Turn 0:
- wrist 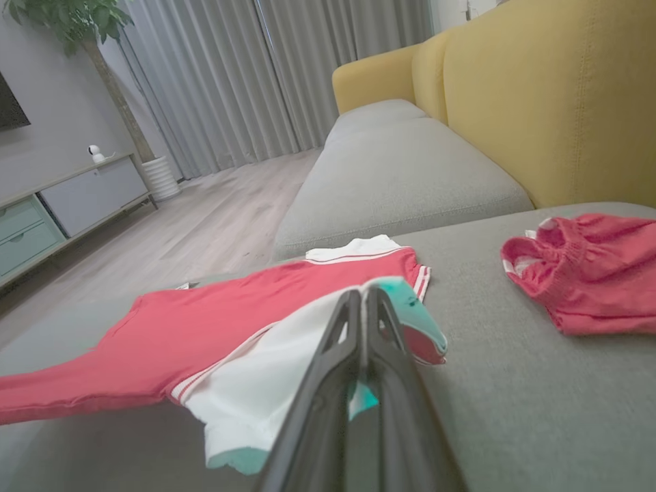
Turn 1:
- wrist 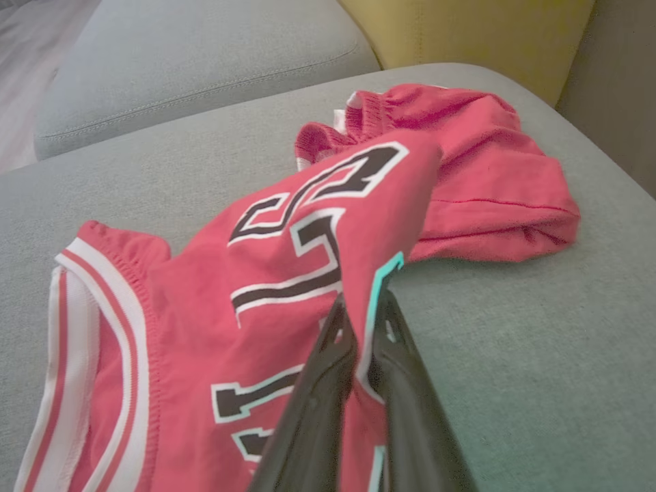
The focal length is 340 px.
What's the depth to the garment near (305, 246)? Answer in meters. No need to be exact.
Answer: 0.1
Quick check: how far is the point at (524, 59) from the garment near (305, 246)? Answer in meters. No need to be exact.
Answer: 0.6
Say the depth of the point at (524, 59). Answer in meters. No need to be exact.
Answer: 0.5
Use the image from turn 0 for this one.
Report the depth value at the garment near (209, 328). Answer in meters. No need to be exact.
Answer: 0.4
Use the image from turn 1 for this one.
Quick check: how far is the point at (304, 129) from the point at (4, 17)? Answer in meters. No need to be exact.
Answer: 3.8
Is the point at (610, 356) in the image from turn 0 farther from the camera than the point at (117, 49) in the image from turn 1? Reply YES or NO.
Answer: NO
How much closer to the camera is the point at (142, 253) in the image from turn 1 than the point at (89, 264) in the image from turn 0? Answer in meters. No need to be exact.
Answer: 2.0
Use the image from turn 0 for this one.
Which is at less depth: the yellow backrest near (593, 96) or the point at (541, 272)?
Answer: point at (541, 272)
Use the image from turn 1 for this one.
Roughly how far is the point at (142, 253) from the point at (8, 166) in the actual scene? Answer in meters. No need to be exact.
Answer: 1.4
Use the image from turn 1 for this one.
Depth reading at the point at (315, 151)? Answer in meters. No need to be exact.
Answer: 0.3
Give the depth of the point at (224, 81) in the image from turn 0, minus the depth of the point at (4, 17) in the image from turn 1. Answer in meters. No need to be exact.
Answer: 0.9
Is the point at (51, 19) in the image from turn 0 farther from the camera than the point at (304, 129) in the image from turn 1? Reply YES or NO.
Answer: YES
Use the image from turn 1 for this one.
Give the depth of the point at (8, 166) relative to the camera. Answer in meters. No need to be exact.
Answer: 1.2
